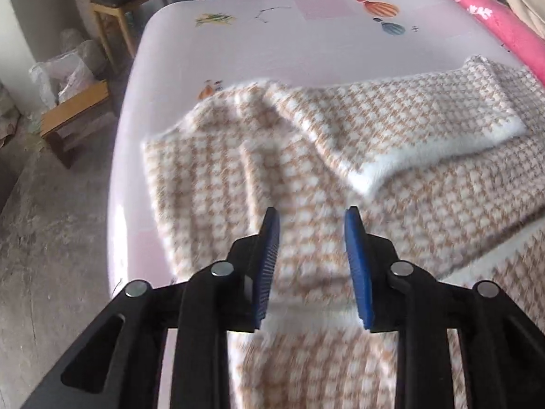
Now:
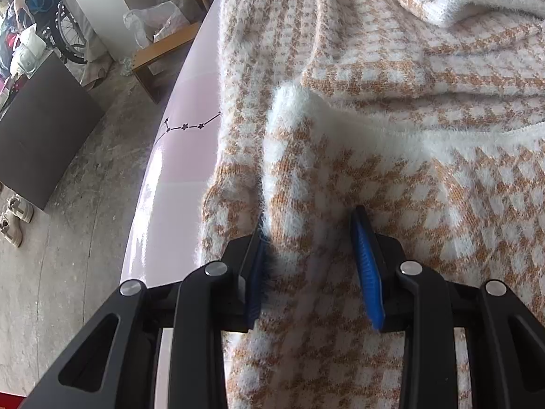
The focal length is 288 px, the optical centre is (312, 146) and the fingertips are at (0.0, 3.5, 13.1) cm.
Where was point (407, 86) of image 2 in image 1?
[340, 275]
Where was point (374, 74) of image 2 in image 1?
[312, 268]
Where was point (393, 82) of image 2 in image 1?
[329, 273]
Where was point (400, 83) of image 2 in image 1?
[334, 273]
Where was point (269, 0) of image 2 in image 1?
[193, 153]
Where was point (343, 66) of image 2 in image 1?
[284, 260]
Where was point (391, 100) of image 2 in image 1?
[327, 281]
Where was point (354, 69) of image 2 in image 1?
[294, 265]
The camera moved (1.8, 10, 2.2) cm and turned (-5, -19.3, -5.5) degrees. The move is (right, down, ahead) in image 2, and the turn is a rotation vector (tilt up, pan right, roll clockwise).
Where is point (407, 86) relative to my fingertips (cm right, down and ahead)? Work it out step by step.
Match in image 1: (340, 275)
Lens distortion: too large to triangulate
Depth ≈ 13.7 cm
Right of the camera ≈ 4.8 cm
Down from the camera ≈ -3.0 cm
Offset = (right, down, depth) − fingertips = (4.8, -3.0, 13.7) − (0.0, 3.5, 13.1) = (4.8, -6.5, 0.6) cm
Would closing now pinch that exact spot? no
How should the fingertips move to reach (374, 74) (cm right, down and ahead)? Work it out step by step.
Match in image 1: (312, 268)
Lens distortion: small
Corrected for the turn = (312, 268) rotated by (5, 19.3, 5.5) degrees = (400, 249)
Disparity in y = 249 − 74 = 175 px
Pixels from centre = 249 − 146 = 103 px
Depth = (focal length × move down − pixels from centre × move ahead) / disparity = (288 × 10 − 103 × 2.2) / 175 = (2880 − 226.6) / 175 = 2653.4 / 175 = 15.2 cm
Right of the camera ≈ 3.4 cm
Down from the camera ≈ -3.9 cm
Offset = (right, down, depth) − fingertips = (3.4, -3.9, 15.2) − (0.0, 3.5, 13.1) = (3.4, -7.4, 2.1) cm
Would closing now pinch that exact spot? no
